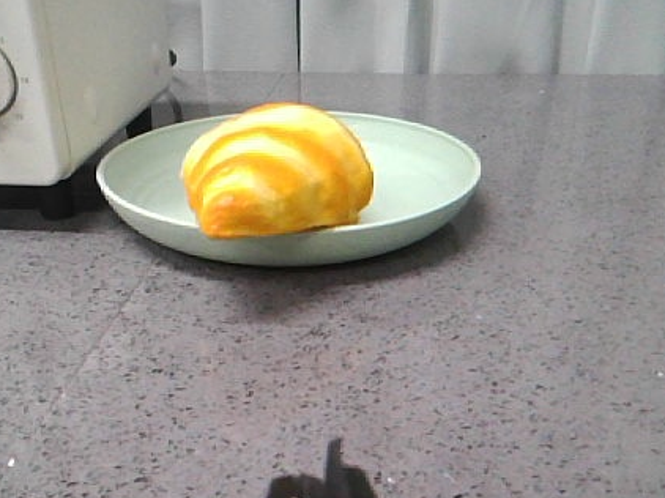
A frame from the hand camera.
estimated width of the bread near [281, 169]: 0.077 m
